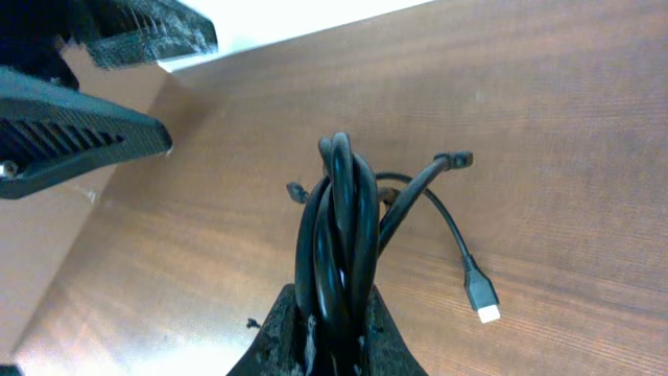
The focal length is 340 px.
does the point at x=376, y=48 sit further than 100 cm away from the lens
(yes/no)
no
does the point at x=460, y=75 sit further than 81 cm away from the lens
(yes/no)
no
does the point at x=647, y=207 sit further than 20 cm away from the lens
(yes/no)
yes
